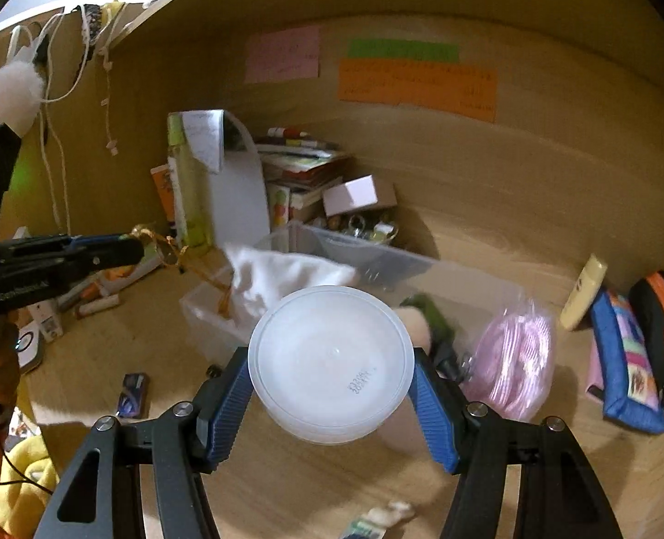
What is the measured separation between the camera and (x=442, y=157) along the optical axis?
0.316 metres

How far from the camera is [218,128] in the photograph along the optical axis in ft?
0.796

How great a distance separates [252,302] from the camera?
0.216m

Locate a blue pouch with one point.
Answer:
(623, 359)

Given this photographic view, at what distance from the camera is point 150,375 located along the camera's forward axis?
222 mm

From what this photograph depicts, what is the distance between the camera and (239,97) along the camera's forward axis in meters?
0.409

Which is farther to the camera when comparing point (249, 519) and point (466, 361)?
point (466, 361)

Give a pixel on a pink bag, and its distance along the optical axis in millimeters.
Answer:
(515, 359), 125 millimeters

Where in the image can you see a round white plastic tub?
(332, 361)

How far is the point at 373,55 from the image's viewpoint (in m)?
0.286

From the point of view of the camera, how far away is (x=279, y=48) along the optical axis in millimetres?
332

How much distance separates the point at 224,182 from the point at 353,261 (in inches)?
8.10

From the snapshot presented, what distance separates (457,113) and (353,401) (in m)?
0.330

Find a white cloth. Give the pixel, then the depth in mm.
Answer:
(282, 276), 208 mm

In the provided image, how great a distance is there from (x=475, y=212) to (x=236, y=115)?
16.35 inches

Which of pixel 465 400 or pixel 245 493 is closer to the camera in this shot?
pixel 465 400

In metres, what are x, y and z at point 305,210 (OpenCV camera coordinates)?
(-0.032, -0.073, 0.343)

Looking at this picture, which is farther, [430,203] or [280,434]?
[430,203]

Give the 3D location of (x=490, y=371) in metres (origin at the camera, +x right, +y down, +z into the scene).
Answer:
(0.099, 0.063, 0.150)

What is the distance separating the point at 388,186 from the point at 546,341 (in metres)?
0.277

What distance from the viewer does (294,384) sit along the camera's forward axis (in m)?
0.096
